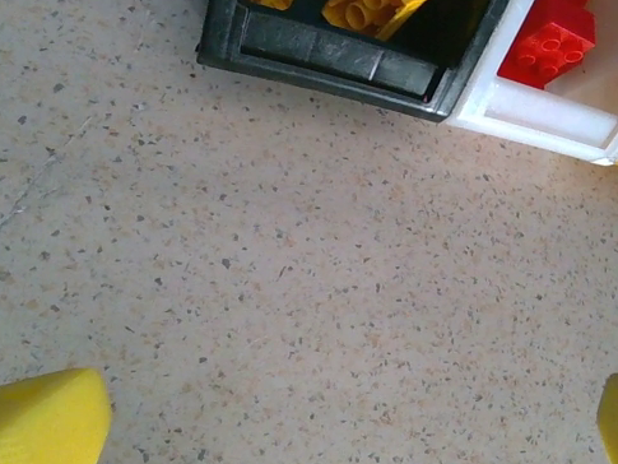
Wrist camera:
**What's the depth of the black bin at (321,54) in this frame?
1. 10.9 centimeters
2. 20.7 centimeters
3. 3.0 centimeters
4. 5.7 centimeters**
2

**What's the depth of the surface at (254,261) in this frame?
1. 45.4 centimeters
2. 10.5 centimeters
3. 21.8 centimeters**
3

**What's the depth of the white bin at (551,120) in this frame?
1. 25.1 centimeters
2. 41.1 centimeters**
1

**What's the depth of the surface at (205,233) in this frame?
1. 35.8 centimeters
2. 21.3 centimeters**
2

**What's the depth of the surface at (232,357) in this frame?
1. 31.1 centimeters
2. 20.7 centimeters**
2

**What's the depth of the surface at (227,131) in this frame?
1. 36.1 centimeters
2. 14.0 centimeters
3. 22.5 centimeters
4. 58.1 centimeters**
3

